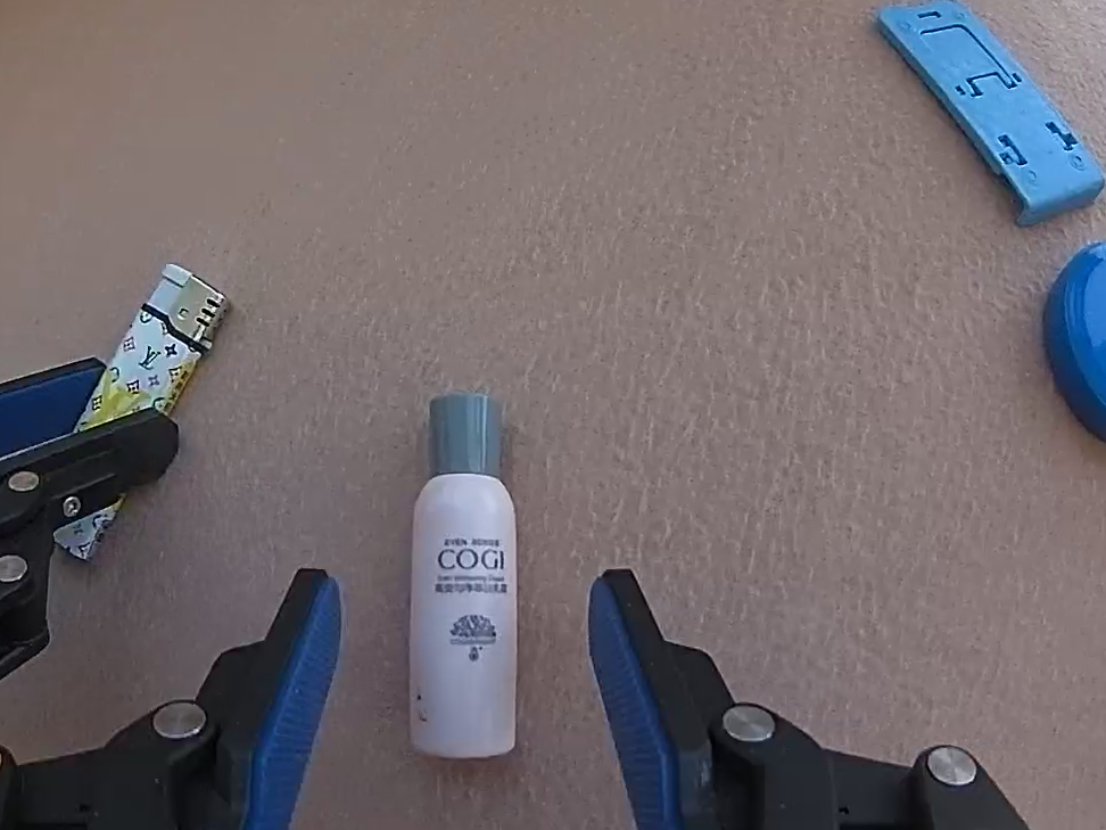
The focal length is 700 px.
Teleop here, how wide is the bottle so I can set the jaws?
The bottle: about 20 millimeters.
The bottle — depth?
The bottle sits about 125 millimeters away.
